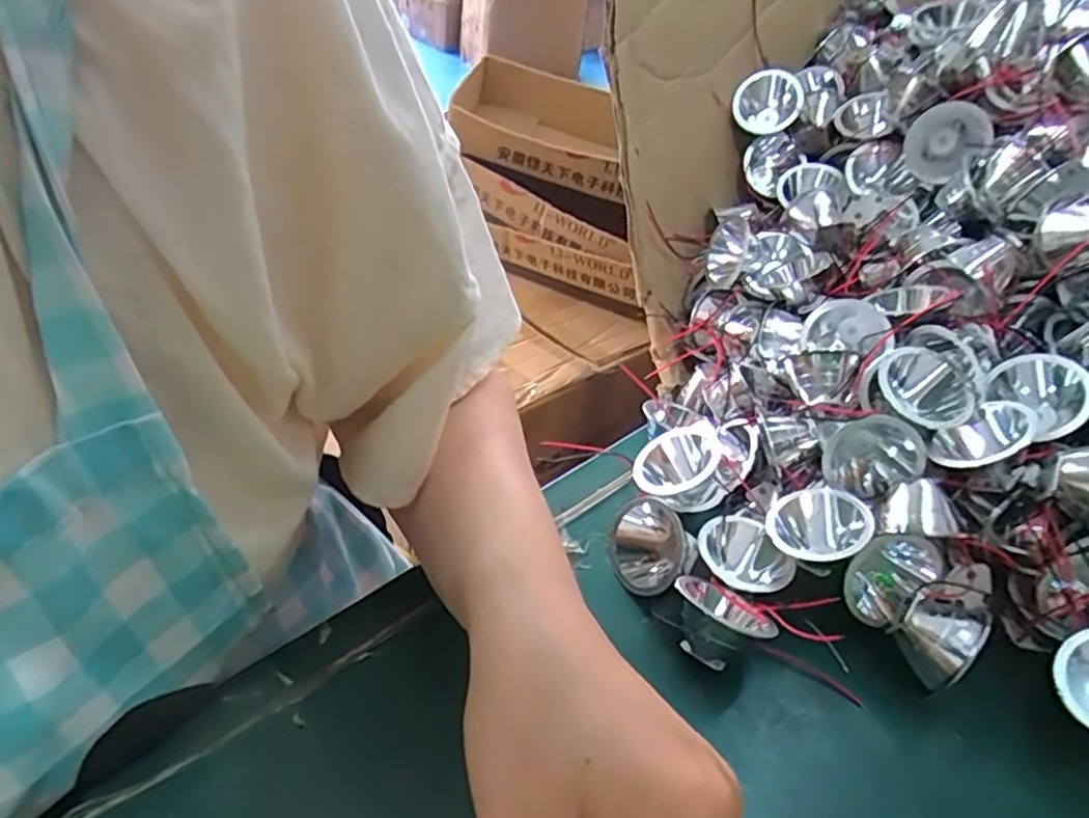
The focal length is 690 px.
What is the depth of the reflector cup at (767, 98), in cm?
47.6
